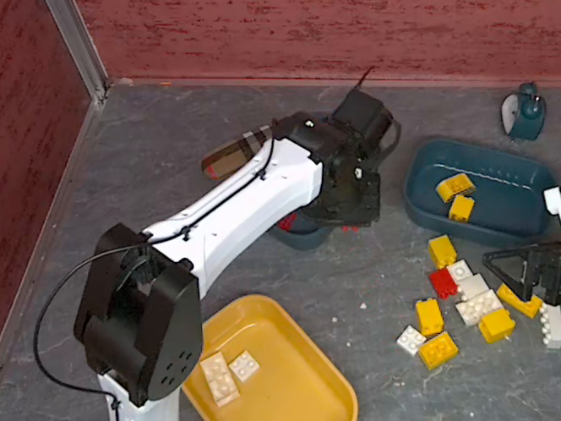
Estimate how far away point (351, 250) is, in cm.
100.6
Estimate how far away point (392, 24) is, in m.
1.167
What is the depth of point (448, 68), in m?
1.262
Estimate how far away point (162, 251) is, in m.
0.498
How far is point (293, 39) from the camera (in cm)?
119.7
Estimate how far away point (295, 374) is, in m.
0.871
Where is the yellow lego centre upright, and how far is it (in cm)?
(429, 316), 90.7 cm
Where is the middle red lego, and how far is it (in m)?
(442, 281), 0.964 m
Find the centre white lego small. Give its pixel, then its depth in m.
(411, 339), 0.897 m
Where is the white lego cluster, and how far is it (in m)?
(477, 298), 0.941 m
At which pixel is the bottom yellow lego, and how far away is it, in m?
(437, 352), 0.888 m
